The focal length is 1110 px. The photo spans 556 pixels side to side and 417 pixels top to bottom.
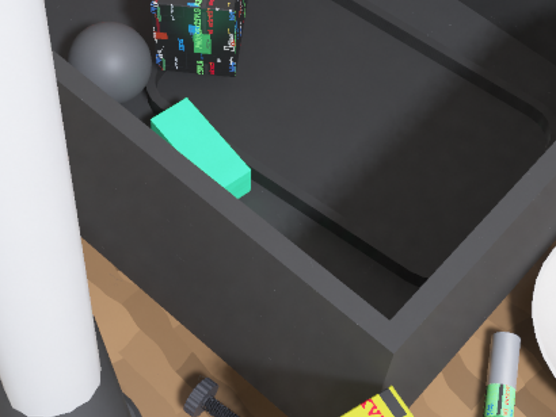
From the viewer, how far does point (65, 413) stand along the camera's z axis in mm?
612

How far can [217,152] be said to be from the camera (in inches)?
33.54

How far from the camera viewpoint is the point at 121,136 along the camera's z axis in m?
0.644

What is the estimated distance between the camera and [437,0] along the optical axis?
97.8 cm

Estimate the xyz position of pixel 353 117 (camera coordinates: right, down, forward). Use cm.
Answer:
(6.2, -7.5, 91.0)

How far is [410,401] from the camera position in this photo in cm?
77.6

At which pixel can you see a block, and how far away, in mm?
[202,146], 854 mm

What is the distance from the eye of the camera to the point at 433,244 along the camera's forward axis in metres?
0.855

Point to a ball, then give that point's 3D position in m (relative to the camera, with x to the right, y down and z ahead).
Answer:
(113,58), at (-0.127, -0.115, 0.852)

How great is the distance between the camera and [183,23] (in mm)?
850

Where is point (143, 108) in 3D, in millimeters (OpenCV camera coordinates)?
(-111, -82, 910)

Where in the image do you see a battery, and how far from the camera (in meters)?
(501, 382), 0.786 meters

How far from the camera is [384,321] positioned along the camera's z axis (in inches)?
23.18
